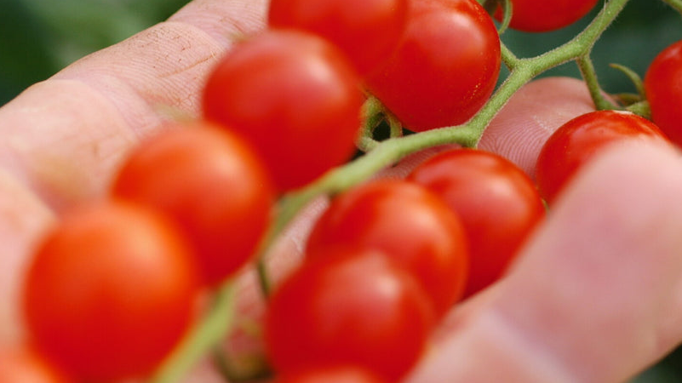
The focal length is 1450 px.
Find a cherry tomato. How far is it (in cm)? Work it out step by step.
Position in the image: (111, 292)
Edges: (64, 371), (155, 214)
Span in the image = √((155 − 64)² + (371 − 214)²) = 181 px
Real span ≈ 2.2 cm
Depth = focal length × real span ÷ span in the image = 1450 × 2.2 ÷ 181 = 17.6 cm
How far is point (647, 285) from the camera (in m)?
0.18
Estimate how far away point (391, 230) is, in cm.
19.5
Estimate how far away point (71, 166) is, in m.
0.22
